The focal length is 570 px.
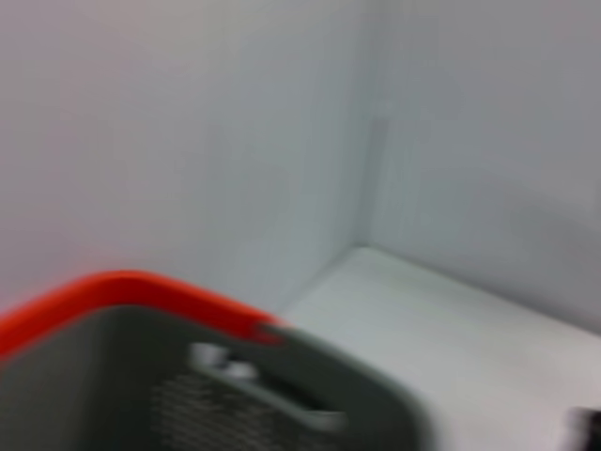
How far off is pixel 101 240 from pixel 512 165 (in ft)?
1.762

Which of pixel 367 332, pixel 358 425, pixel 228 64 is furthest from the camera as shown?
pixel 367 332

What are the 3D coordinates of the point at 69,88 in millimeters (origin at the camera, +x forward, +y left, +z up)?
(351, 137, 86)

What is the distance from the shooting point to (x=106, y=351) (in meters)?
0.419

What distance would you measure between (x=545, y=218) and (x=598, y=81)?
18.0cm

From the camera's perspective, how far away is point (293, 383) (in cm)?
37.3

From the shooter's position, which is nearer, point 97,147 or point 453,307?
point 97,147

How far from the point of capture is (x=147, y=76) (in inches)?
16.02

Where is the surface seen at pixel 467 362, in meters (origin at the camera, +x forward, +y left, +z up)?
(0.668, -0.201, -0.154)

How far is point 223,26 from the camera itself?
1.523 ft

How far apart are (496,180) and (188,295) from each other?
1.673ft

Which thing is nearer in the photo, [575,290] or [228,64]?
[228,64]

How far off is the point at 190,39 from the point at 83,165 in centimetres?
13.0

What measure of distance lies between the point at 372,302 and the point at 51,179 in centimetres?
48.2

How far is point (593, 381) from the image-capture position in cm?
67.0

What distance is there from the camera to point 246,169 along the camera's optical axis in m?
0.563

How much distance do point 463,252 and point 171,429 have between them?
51.7cm

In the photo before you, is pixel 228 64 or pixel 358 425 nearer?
pixel 358 425

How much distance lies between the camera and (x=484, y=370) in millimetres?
660

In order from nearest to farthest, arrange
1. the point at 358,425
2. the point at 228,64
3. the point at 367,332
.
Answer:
the point at 358,425
the point at 228,64
the point at 367,332

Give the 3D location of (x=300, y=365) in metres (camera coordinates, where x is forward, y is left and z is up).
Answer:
(0.366, -0.004, -0.087)

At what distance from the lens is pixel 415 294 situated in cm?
78.0

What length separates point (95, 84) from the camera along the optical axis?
368 mm
